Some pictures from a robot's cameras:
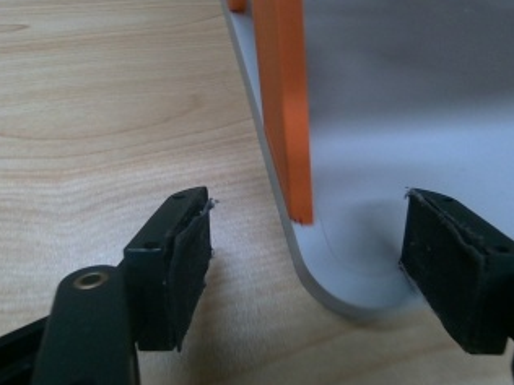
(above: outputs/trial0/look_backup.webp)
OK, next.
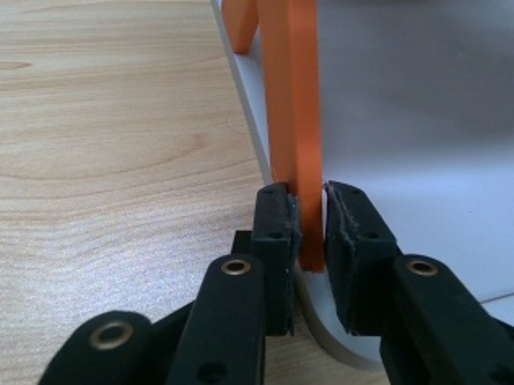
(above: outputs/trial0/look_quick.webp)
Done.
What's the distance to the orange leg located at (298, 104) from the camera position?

0.075 m

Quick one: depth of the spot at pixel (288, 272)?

0.074 m

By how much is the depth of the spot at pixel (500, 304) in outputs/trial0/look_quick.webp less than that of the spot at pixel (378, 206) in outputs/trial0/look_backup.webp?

0.029 m

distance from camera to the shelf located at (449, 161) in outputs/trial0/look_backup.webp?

0.127 m

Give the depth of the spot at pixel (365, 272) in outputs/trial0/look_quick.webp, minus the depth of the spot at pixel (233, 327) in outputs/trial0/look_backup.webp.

-0.033 m

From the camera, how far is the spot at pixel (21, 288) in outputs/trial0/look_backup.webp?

0.108 m

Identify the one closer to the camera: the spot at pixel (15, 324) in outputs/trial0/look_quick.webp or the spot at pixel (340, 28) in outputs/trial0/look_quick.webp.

the spot at pixel (15, 324) in outputs/trial0/look_quick.webp

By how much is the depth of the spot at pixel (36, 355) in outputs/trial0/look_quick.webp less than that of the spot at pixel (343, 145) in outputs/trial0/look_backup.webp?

0.031 m

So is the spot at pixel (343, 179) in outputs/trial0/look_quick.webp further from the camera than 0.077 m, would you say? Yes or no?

yes

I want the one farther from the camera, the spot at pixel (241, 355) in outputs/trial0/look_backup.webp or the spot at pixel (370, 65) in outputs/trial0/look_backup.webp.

the spot at pixel (370, 65) in outputs/trial0/look_backup.webp

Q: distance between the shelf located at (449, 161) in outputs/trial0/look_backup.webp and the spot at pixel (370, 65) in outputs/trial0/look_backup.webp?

0.055 m

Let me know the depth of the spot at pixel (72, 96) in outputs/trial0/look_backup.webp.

0.148 m

